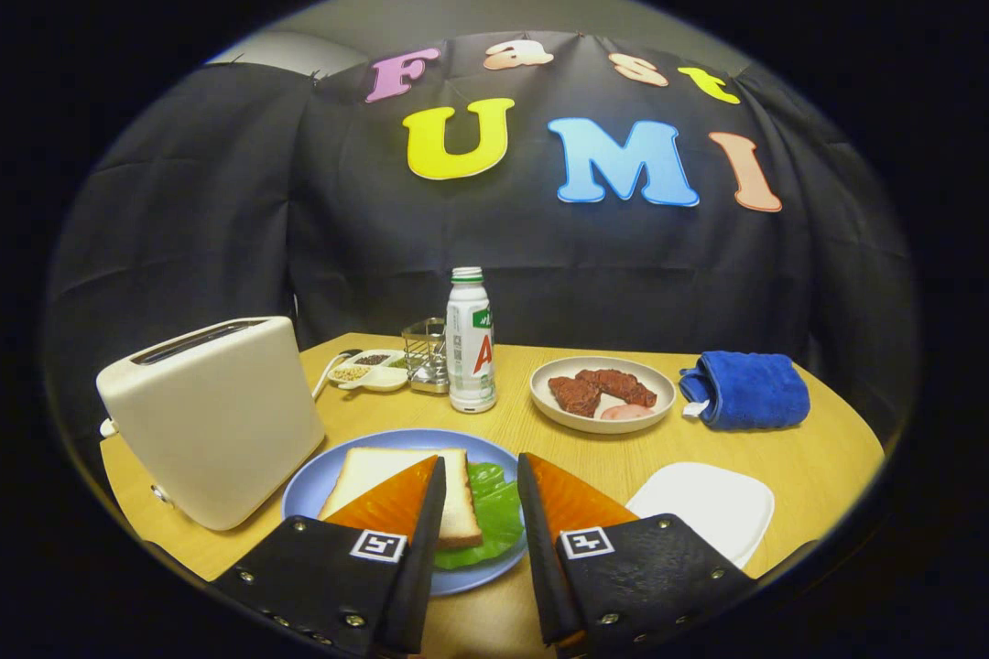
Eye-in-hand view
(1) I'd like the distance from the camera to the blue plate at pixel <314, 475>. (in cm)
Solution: 22.2
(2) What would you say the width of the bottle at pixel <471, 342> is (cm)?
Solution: 5.8
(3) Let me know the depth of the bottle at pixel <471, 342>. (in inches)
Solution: 14.4
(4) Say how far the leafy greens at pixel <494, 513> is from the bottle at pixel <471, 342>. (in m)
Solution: 0.230
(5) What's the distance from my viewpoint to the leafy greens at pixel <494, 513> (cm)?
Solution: 18.5
